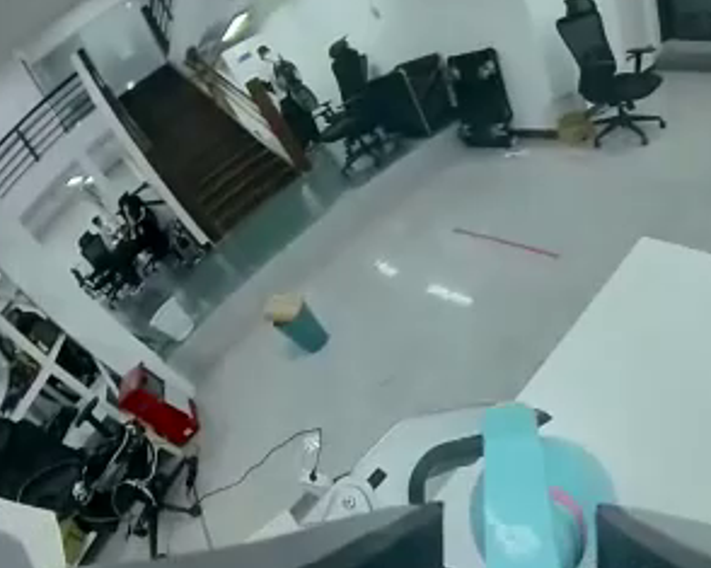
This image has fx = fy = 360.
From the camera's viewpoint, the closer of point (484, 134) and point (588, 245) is point (588, 245).
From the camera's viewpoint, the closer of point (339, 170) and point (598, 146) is point (598, 146).
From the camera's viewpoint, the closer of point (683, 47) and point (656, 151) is point (656, 151).
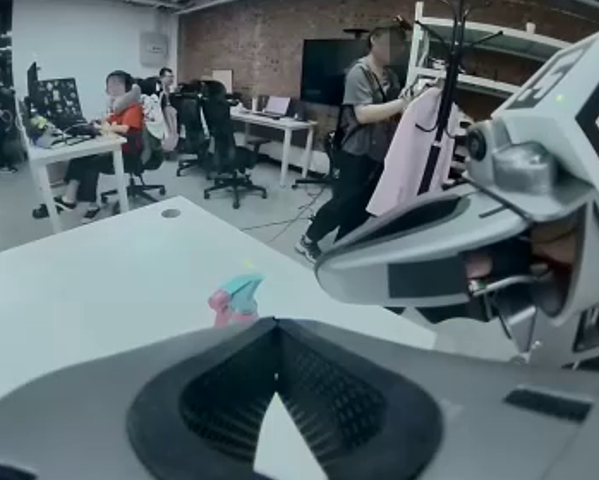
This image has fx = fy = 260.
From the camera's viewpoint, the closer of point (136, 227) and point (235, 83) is point (136, 227).
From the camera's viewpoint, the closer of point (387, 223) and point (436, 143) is point (387, 223).
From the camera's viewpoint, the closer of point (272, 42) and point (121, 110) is point (121, 110).
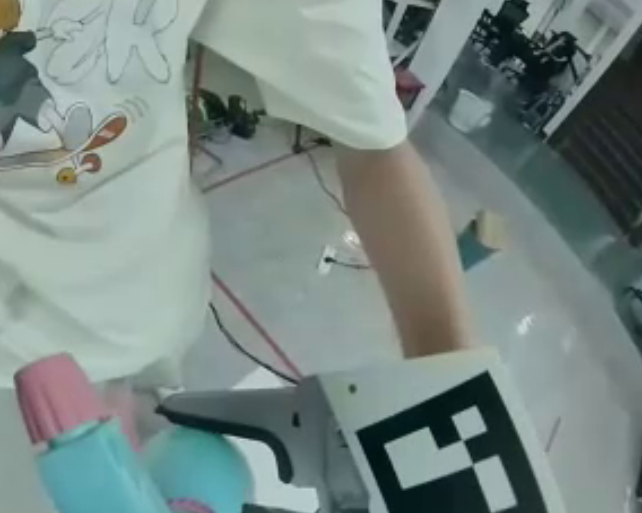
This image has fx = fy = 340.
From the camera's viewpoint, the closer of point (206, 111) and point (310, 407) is point (310, 407).
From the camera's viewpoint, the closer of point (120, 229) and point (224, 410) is point (224, 410).
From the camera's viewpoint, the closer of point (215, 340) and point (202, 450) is point (202, 450).
